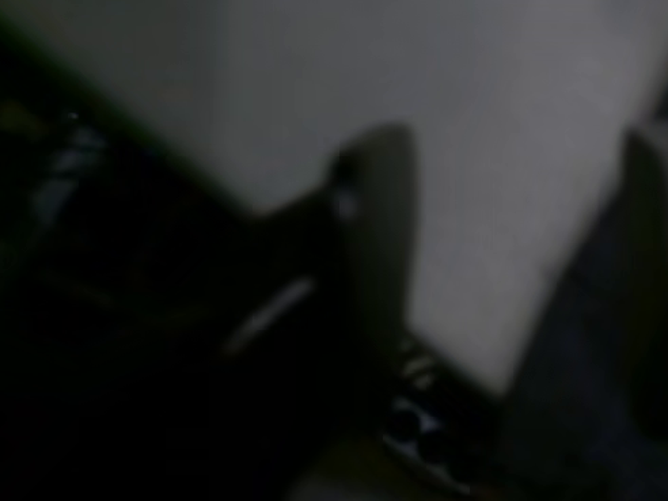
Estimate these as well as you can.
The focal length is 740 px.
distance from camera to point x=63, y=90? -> Roughly 21.0 centimetres.
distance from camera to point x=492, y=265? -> Roughly 18.2 centimetres.
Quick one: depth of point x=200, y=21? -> Roughly 20.4 centimetres.
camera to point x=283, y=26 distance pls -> Roughly 19.9 centimetres.
